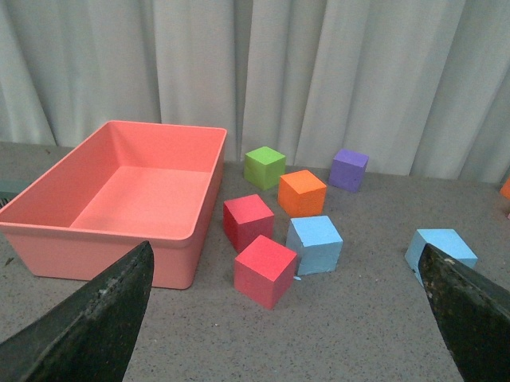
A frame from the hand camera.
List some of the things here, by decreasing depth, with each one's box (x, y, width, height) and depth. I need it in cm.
orange cube: [500, 177, 10, 22]; 68.1 cm
purple cube: [328, 149, 41, 44]; 63.8 cm
pink plastic bin: [0, 121, 226, 168]; 63.6 cm
green cube: [244, 146, 42, 44]; 61.8 cm
gray curtain: [0, 0, 510, 182]; 61.7 cm
orange cube: [278, 170, 49, 47]; 53.6 cm
red cube: [223, 194, 51, 59]; 47.1 cm
light blue cube: [405, 229, 72, 57]; 44.9 cm
light blue cube: [286, 216, 57, 59]; 43.2 cm
red cube: [233, 236, 64, 74]; 38.9 cm

